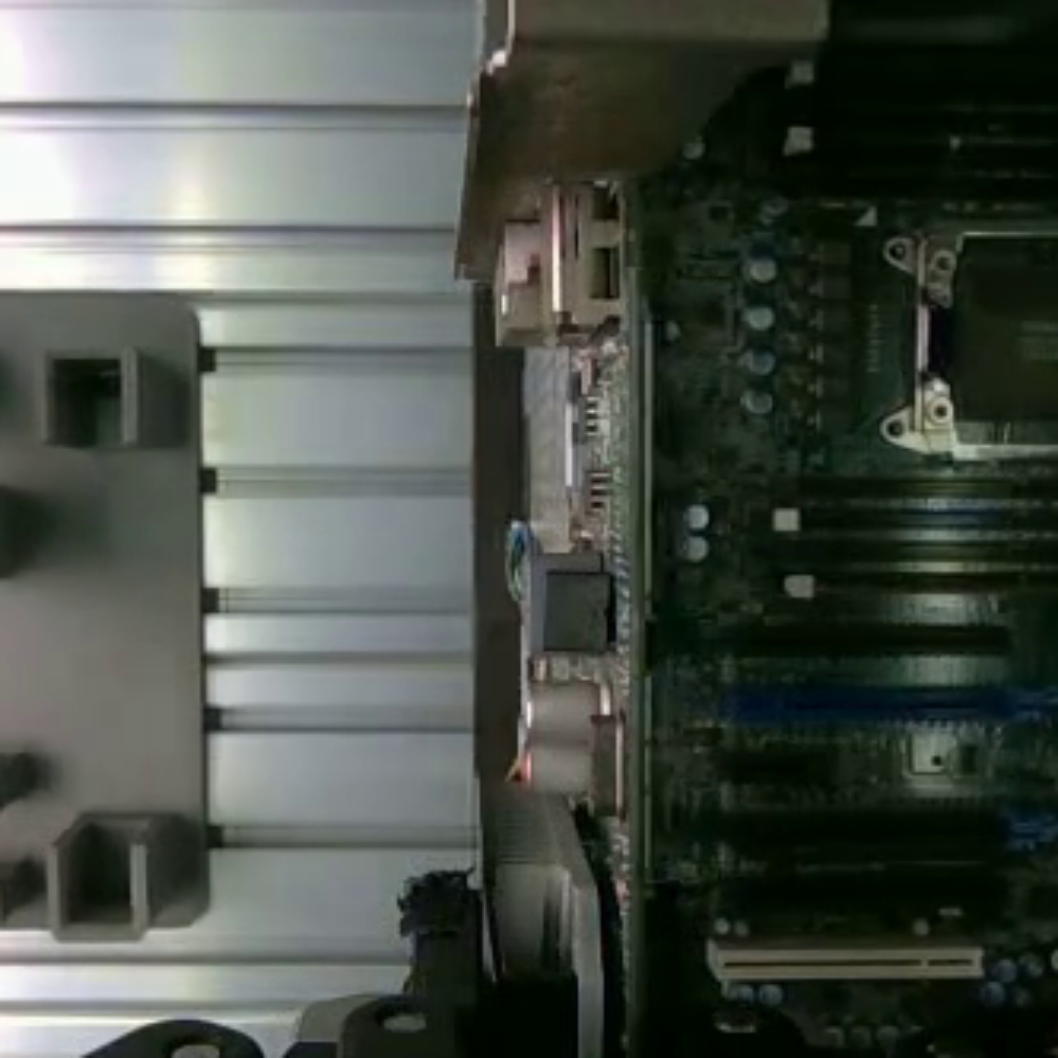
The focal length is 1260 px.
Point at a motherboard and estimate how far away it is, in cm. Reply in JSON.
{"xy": [1021, 405], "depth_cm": 39.5}
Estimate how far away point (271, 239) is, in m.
0.408
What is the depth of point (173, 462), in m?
0.408
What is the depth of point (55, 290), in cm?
40.6
